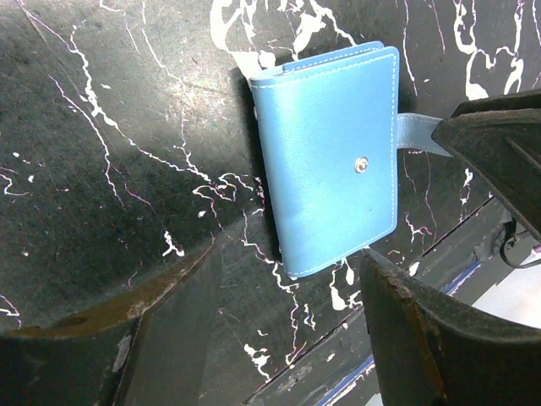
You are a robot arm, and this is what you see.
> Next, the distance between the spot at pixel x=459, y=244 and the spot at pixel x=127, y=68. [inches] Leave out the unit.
11.4
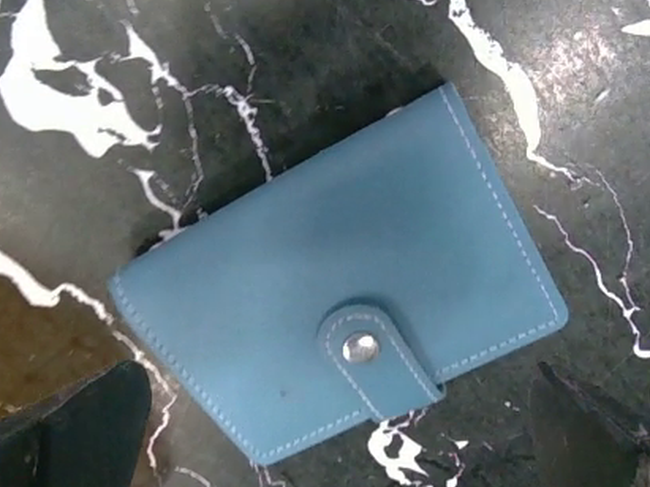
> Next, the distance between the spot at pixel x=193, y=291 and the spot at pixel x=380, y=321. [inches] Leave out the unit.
2.0
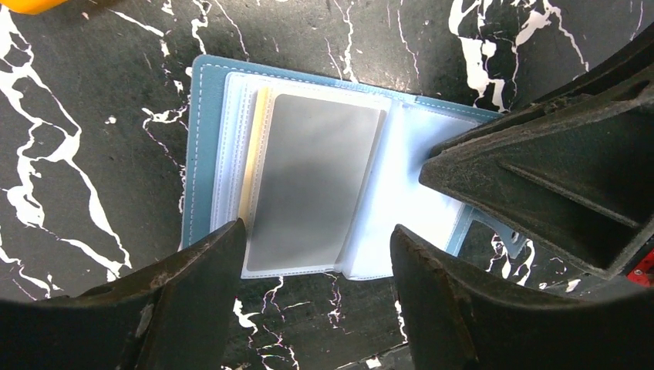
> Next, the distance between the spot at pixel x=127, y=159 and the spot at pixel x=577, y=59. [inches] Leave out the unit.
9.0
